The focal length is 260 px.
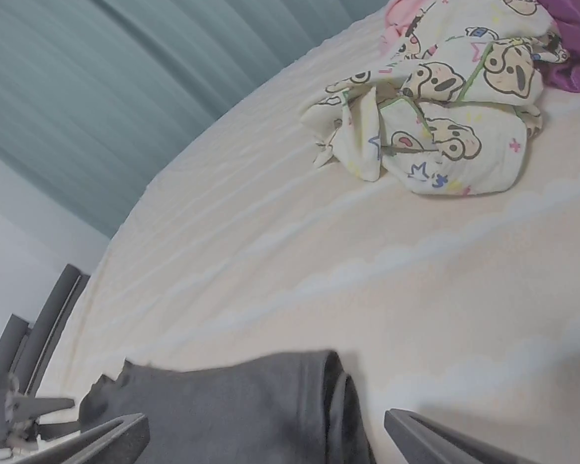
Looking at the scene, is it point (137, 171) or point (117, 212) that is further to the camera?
point (117, 212)

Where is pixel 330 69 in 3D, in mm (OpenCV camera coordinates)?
(95, -366, 551)

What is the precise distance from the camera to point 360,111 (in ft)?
0.692

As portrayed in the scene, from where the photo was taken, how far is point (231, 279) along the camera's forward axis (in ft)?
0.811

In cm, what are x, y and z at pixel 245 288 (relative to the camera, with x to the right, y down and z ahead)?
(-4.0, 5.1, 22.6)

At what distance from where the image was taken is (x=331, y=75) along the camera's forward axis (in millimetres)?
515

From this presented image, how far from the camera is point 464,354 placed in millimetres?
100

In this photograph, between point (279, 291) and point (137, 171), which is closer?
point (279, 291)

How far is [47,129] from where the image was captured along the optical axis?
4.620 ft

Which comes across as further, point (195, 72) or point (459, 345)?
point (195, 72)

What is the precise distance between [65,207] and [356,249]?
2774mm

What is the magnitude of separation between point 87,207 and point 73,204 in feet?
0.533

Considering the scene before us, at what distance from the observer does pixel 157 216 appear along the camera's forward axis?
674 mm

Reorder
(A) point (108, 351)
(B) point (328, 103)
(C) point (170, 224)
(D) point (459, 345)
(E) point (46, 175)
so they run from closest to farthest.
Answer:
(D) point (459, 345) → (B) point (328, 103) → (A) point (108, 351) → (C) point (170, 224) → (E) point (46, 175)

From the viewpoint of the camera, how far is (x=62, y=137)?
4.813 feet

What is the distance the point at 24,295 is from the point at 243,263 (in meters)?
2.557

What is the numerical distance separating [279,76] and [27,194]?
2385mm

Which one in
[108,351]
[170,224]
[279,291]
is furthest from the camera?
[170,224]

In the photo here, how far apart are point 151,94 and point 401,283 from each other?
5.654ft

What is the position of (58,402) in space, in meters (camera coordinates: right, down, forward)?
(-0.247, 0.169, 0.168)

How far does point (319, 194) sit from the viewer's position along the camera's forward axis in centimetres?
25.2

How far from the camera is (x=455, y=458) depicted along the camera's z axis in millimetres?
45

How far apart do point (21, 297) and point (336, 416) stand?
2686mm
